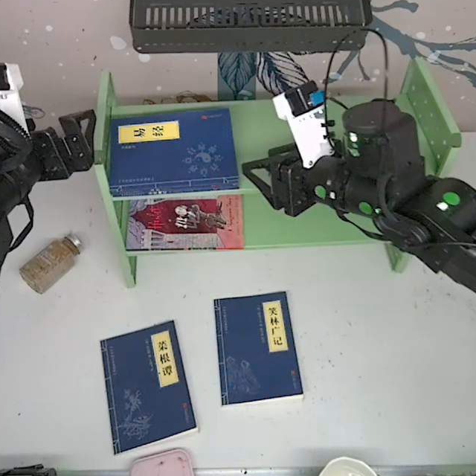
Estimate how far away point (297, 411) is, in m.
0.85
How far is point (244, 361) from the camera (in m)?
0.89
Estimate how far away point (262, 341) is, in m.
0.91
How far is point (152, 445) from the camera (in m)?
0.81
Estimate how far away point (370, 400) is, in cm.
87.0
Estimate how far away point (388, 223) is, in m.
0.53
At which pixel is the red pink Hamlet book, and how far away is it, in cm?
(167, 223), 92.5 cm
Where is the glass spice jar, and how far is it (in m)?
(40, 271), 0.959 m
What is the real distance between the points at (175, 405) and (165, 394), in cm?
2.3
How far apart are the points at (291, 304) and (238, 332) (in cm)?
11.1
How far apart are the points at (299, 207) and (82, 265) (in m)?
0.54
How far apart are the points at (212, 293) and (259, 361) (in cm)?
15.6
